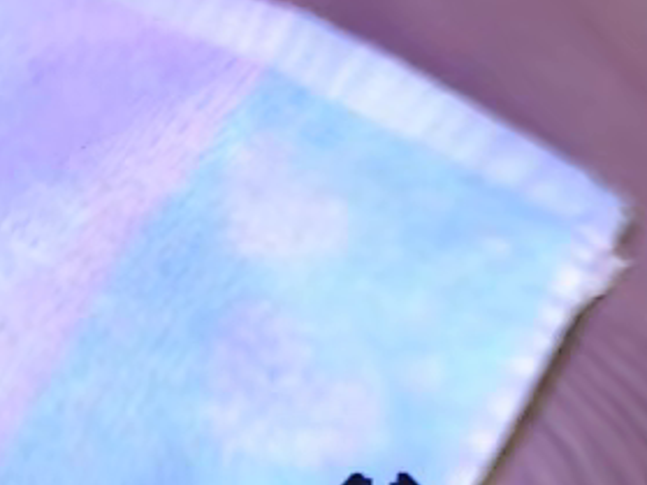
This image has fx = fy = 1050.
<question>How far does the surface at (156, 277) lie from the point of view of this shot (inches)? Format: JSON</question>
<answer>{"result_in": 8.1}</answer>
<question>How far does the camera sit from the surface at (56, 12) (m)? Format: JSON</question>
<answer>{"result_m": 0.229}</answer>
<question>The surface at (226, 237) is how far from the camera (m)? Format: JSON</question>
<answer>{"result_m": 0.206}</answer>
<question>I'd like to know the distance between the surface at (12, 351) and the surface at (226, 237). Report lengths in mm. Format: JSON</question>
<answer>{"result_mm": 46}</answer>
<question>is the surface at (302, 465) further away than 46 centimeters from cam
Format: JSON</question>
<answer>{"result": false}</answer>
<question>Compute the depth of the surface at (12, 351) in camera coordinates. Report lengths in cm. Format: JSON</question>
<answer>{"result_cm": 20.4}</answer>
